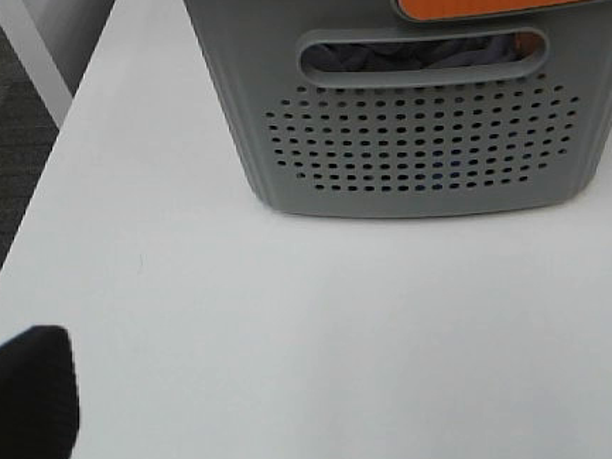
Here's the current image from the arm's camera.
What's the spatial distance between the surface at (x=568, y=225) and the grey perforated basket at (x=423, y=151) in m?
0.114 m

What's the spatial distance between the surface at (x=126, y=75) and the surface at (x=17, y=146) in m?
1.202 m

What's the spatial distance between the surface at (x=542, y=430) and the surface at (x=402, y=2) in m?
0.225 m

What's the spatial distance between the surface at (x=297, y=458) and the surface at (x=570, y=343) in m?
0.160 m

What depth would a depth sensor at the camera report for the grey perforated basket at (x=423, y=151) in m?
0.390 m

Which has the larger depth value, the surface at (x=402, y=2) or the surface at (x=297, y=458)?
the surface at (x=297, y=458)

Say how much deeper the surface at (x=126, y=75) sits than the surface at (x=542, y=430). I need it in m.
0.223 m

